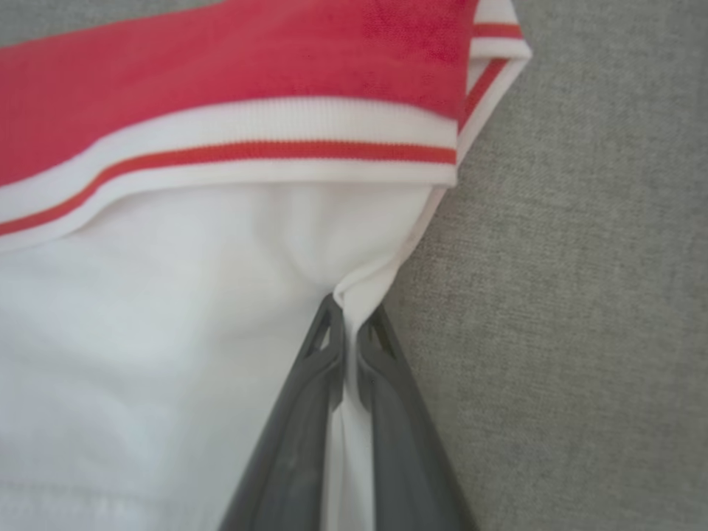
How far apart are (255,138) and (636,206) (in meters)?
0.097

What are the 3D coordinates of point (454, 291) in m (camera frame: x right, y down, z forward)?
(0.027, 0.007, 0.096)

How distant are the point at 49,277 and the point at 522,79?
14.1cm

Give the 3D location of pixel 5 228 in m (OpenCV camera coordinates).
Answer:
(-0.096, -0.010, 0.097)

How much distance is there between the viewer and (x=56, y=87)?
92 mm

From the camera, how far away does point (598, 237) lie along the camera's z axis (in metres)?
0.093

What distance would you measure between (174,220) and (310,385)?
5.7 centimetres

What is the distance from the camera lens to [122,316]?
99 mm

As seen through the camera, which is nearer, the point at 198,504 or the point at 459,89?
the point at 459,89

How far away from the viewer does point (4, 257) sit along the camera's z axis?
100 millimetres

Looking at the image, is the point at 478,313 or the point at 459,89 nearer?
the point at 459,89

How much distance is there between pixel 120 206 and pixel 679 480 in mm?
170

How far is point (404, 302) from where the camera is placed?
9.7cm

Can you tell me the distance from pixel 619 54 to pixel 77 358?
0.172m

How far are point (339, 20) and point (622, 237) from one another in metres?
0.088

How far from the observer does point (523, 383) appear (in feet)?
0.315

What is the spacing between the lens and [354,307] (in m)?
0.088

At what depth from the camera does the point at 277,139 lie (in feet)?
0.231

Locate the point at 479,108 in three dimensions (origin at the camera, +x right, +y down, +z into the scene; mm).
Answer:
(32, -40, 91)

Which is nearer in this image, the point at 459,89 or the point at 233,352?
the point at 459,89

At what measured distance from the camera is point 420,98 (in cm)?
7.3
